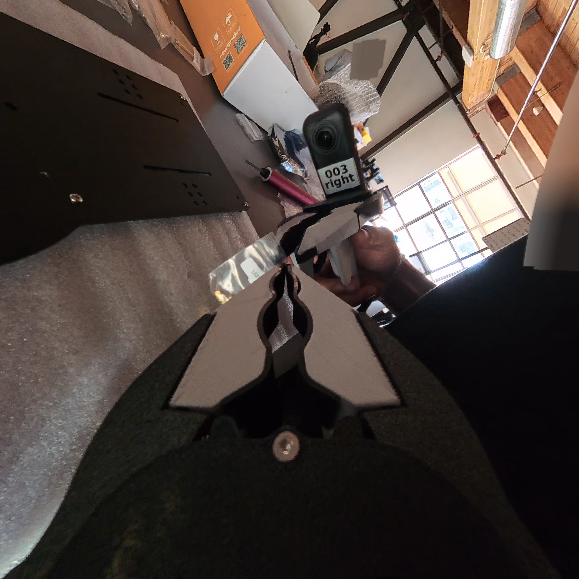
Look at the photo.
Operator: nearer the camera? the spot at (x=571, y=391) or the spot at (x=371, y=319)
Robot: The spot at (x=371, y=319)
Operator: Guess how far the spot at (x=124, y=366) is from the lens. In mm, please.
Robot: 120 mm
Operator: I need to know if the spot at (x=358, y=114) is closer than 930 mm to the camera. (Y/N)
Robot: Y
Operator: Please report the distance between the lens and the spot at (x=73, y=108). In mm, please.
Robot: 146 mm
